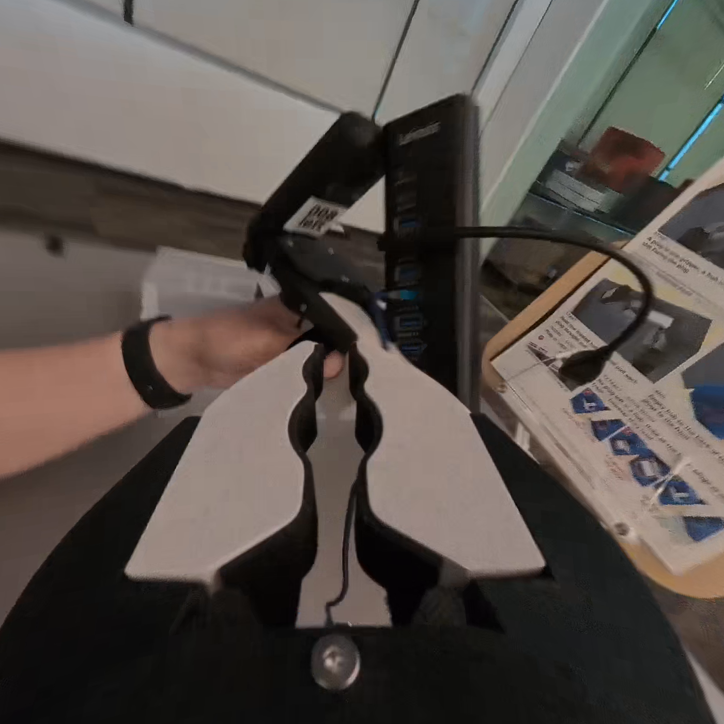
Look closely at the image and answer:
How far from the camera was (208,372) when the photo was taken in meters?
0.29

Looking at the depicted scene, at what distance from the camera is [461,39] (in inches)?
113.70

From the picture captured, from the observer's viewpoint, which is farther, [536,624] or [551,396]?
[551,396]

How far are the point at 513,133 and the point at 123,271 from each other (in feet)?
10.73

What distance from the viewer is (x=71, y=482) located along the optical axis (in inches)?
14.21

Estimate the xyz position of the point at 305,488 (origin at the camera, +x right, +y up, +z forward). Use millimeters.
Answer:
(-11, -24, 76)

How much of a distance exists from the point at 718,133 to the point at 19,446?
20.898 ft

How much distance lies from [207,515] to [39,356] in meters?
0.31

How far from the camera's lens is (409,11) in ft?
8.66

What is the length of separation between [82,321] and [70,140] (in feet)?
8.03

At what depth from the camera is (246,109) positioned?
2540mm

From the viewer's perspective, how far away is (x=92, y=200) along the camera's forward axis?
84.02 inches

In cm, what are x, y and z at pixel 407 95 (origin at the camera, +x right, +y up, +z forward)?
(30.5, 185.2, 297.6)

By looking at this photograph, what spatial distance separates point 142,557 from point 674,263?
55.8cm

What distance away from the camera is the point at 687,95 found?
13.488 feet

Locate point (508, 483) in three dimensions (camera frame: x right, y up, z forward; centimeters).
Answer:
(2.7, -2.3, 7.9)

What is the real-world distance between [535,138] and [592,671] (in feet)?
12.40

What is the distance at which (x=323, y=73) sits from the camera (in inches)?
104.31

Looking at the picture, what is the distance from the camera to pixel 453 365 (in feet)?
0.71
